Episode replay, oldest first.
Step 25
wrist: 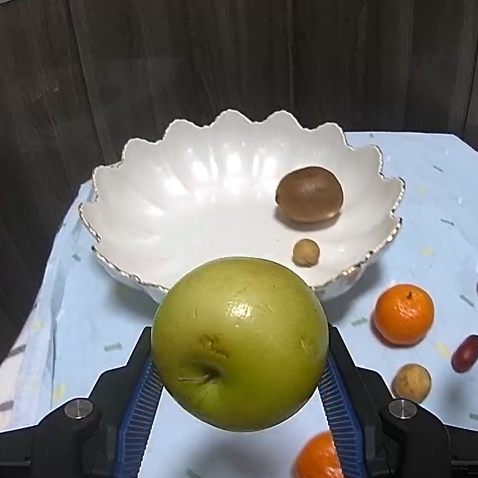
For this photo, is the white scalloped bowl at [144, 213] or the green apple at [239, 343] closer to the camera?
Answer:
Closer: the green apple
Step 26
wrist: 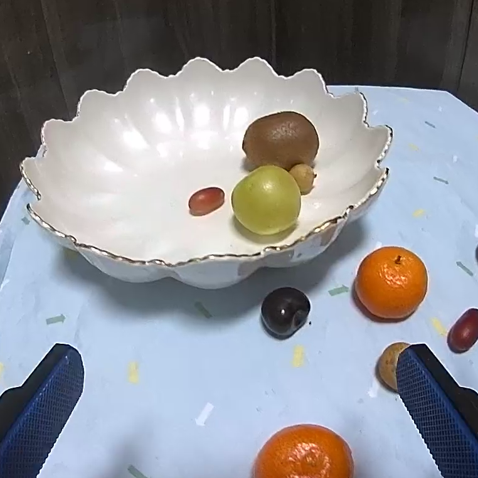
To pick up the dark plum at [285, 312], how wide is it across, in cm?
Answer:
3.2 centimeters, roughly.
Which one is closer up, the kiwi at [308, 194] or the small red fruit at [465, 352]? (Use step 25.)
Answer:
I'd say the small red fruit.
